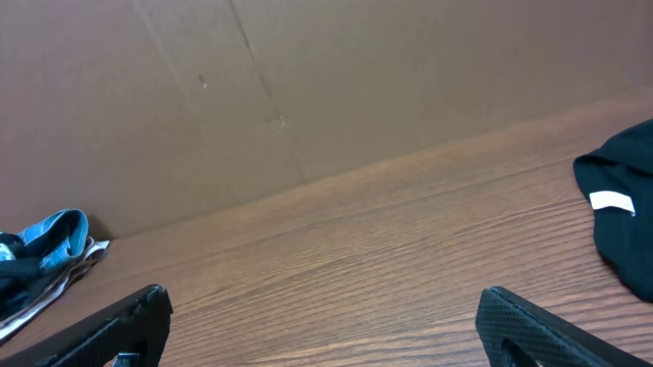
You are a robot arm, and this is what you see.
To bring the tool in line with the white label at <604, 199>, nudge it right.
In the gripper's forward direction, the gap from the tips to the white label at <604, 199> measures 23 cm.
